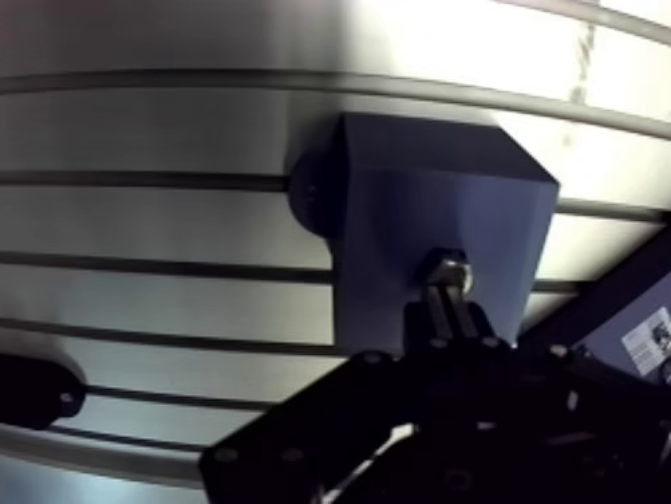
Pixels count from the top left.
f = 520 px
1. Is the dark blue block seen at (427, 188) less than 330 millimetres out from the lens? (yes/no)
yes
2. Where along the depth axis is point (577, 60), counting from the camera?
approximately 210 millimetres
3. Estimate depth: point (85, 42).
approximately 201 millimetres
4. How far away does point (23, 203) sit from the point where this was shot?
approximately 240 millimetres
5. In terms of distance to the camera, which is greater: point (411, 174) or point (643, 343)?
point (643, 343)
6. Can you estimate how far point (111, 441) is from point (85, 42)?
approximately 276 millimetres
7. Would you say point (111, 441) sits under 200 millimetres away from the camera? (yes/no)
no
